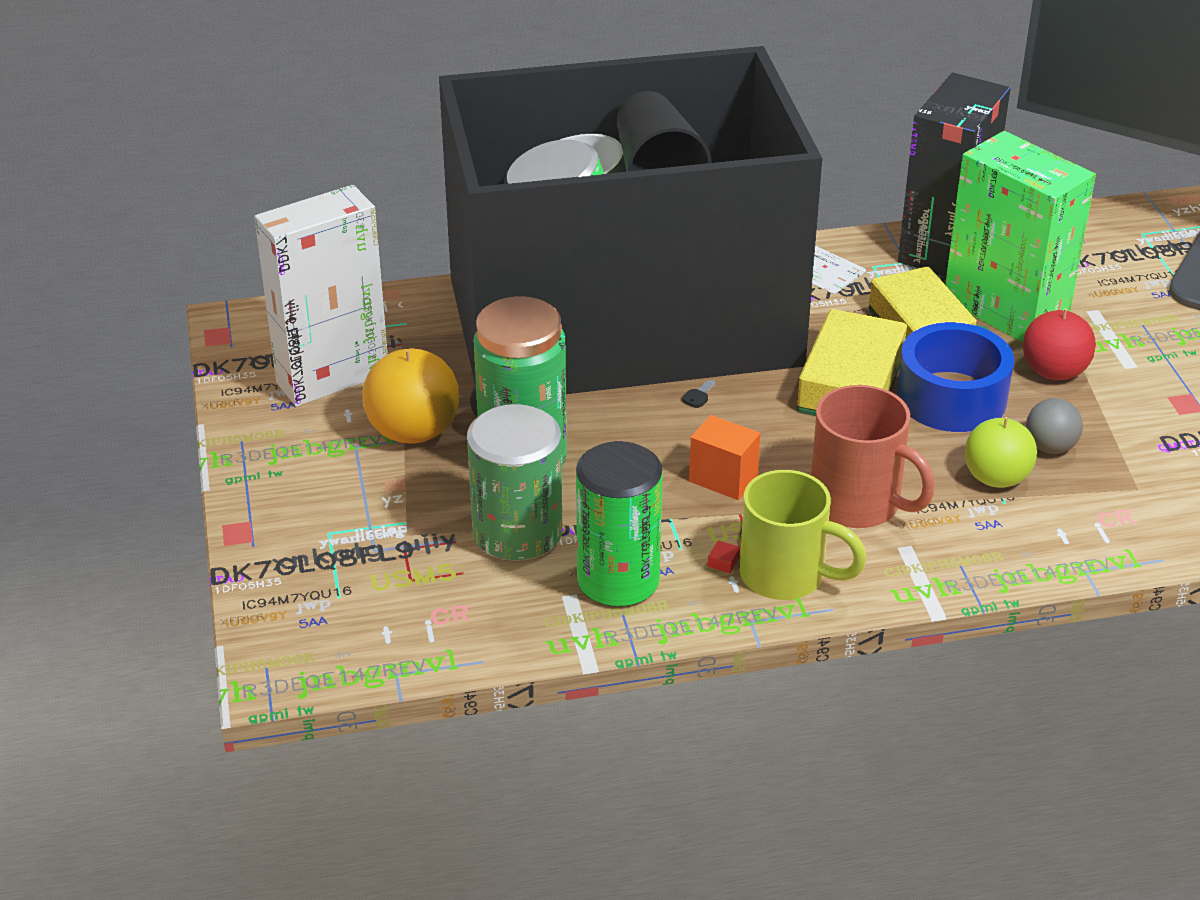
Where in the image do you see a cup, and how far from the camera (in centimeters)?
(651, 121), 173.2 centimeters

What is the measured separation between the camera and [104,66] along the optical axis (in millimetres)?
3932

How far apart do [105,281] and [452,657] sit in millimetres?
2013

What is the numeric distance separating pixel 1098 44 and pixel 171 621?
149.6 cm

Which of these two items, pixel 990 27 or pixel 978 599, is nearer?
pixel 978 599

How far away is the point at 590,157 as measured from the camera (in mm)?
1712

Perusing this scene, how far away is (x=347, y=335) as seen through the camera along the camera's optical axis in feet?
5.772

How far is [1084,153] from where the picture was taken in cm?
367.5

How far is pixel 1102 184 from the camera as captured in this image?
3593mm

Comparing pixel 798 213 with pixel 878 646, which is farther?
pixel 798 213

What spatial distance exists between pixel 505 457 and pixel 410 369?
0.601 feet

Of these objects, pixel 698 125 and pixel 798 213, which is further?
pixel 698 125

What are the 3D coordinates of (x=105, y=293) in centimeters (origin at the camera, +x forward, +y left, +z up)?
(333.4, 82.7, 26.2)

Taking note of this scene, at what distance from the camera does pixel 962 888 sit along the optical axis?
7.815 ft

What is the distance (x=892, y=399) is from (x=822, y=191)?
1.989m

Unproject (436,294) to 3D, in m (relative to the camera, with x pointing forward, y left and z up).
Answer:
(1.907, 0.156, 0.149)

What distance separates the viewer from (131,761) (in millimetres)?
2538

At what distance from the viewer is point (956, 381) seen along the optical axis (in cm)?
172.2
